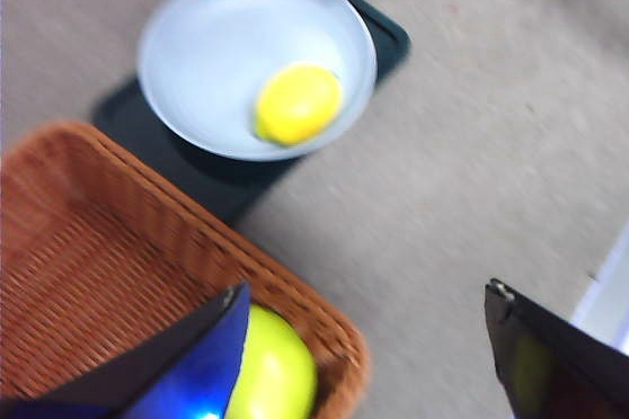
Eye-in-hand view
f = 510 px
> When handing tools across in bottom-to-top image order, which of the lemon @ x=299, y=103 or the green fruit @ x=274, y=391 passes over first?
the green fruit
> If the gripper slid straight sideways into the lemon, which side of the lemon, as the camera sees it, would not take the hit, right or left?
left
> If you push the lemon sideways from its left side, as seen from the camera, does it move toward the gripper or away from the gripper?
toward the gripper
